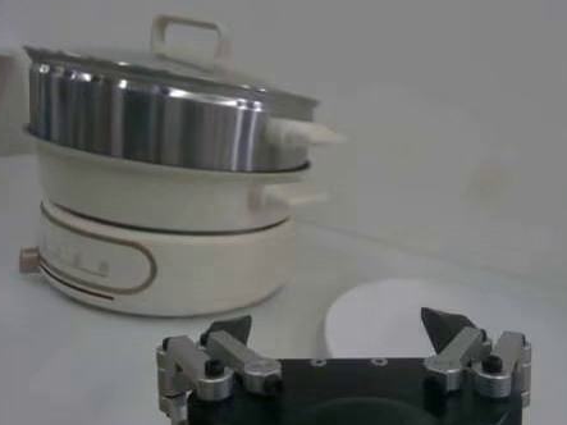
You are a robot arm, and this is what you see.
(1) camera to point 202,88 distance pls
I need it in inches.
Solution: 13.8 inches
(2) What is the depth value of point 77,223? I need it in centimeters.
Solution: 39.0 centimeters
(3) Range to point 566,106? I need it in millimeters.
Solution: 604 millimeters
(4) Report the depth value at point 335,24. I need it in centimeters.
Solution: 72.5 centimeters
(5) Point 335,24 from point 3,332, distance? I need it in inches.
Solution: 25.2 inches
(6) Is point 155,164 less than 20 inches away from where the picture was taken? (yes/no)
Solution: yes
